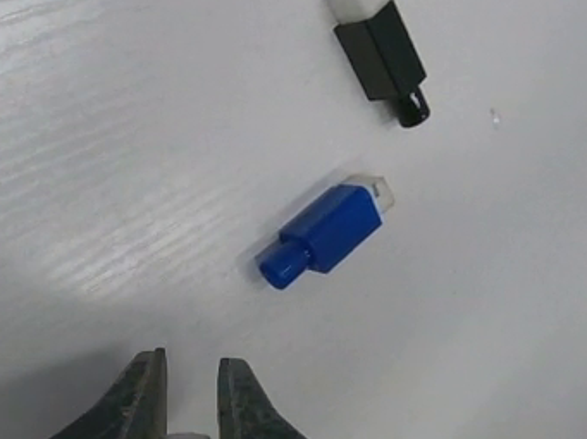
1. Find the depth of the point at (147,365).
Its depth is about 0.128 metres.
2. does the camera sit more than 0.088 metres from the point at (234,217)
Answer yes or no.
yes
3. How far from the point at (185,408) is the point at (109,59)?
It's about 0.084 metres.
